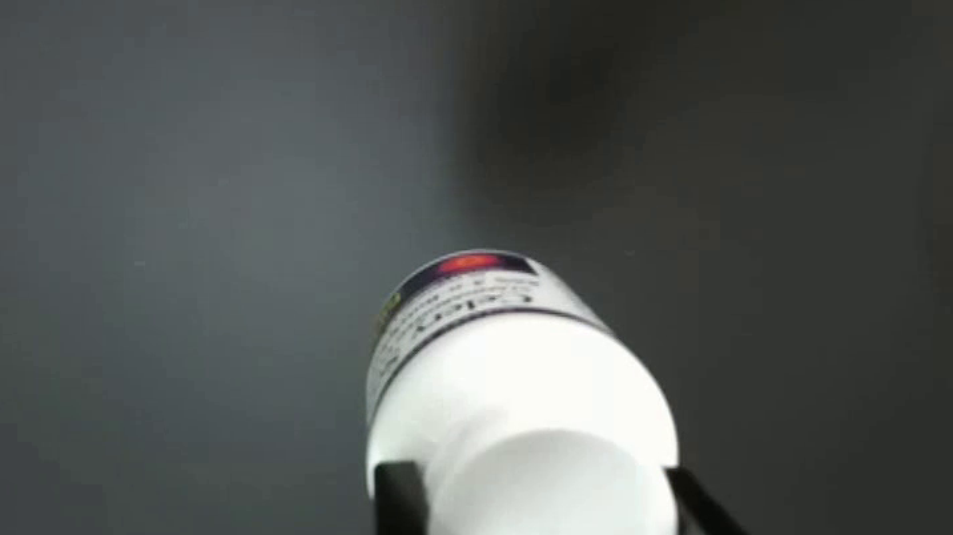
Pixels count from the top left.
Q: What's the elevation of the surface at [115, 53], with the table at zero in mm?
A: 0
